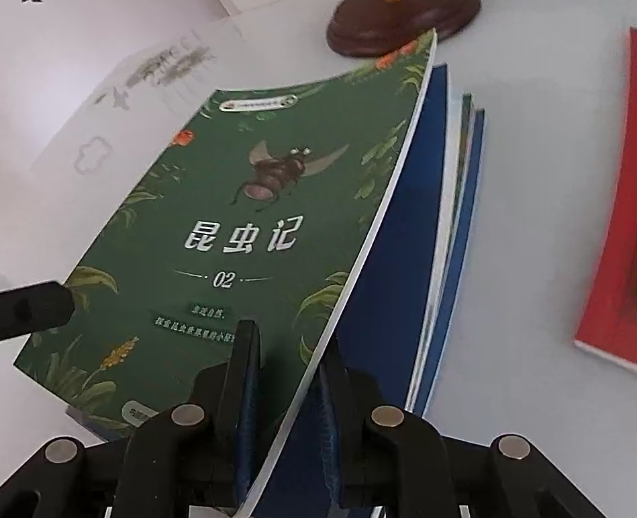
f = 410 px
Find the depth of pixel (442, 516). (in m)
Approximately 0.055m

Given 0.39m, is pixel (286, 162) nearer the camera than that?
Yes

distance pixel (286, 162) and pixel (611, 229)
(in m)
Approximately 0.147m

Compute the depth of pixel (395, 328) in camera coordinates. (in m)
Approximately 0.140m

